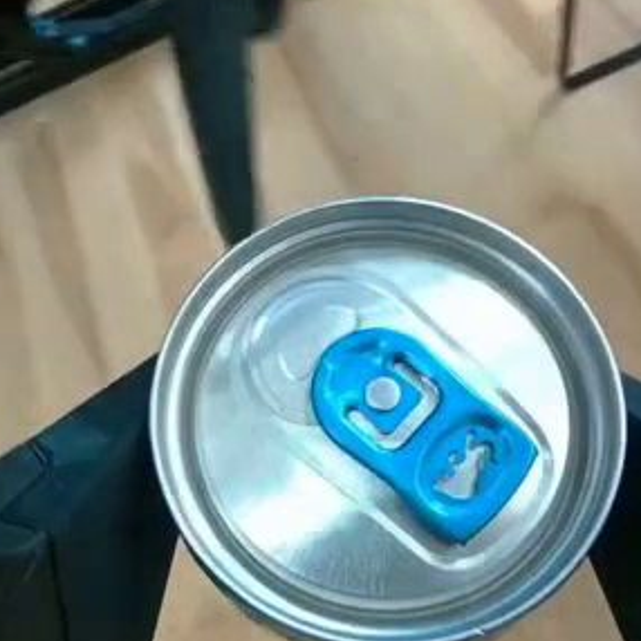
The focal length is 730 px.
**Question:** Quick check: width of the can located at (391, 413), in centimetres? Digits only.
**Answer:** 5

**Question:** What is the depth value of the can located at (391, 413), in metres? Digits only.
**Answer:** 0.08

